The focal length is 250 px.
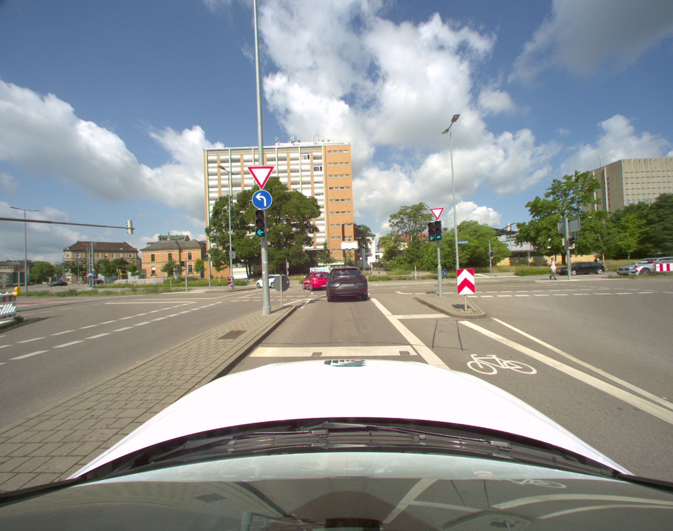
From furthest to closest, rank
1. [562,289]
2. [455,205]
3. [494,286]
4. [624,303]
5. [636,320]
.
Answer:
[455,205] > [494,286] > [562,289] > [624,303] > [636,320]

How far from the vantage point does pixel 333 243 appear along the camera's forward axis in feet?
241

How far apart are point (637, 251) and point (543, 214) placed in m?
22.8

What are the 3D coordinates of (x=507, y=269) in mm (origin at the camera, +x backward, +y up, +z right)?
(-37531, -766, 24865)

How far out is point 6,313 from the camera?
9.66 meters

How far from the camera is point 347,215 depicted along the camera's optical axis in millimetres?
73833

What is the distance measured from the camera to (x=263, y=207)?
784 cm

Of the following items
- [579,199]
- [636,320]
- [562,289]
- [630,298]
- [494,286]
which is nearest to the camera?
[636,320]

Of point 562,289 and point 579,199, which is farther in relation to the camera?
point 579,199

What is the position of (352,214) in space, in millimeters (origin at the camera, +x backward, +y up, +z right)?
(-73777, 14241, 3203)

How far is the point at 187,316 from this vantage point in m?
8.80

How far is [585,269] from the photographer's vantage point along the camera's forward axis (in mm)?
27187

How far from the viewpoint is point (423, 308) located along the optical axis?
8.58m

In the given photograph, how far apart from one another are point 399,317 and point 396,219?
61441 mm

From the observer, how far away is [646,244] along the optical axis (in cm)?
4137

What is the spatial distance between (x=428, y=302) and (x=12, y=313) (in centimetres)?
1631

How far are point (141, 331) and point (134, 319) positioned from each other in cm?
296

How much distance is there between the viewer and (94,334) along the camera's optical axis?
6717mm

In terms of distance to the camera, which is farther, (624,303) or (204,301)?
(204,301)

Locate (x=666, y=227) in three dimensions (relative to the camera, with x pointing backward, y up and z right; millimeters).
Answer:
(-39544, 5724, 51035)

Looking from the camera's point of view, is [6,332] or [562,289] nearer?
[6,332]

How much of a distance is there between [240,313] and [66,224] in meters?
17.2

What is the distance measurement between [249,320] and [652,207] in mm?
67054
